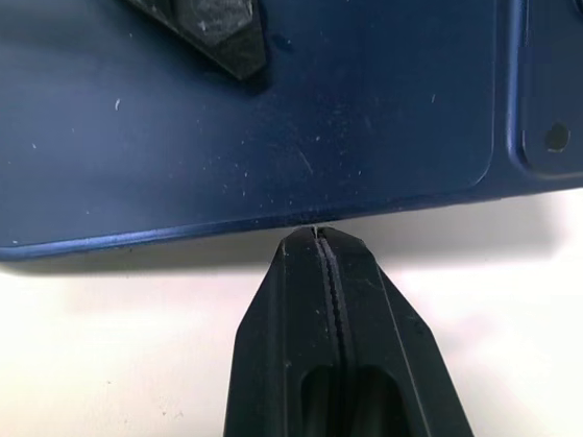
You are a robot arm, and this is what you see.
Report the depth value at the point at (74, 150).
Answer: roughly 8.5 cm
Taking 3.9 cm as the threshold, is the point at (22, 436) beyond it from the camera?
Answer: yes
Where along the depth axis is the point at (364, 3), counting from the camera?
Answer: roughly 8.8 cm
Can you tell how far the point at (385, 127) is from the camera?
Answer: roughly 9.0 cm
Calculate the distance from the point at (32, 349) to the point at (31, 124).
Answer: roughly 4.9 cm
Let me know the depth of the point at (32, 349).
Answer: roughly 8.9 cm
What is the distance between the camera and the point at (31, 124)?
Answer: roughly 8.3 cm
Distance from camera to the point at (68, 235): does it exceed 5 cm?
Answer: yes
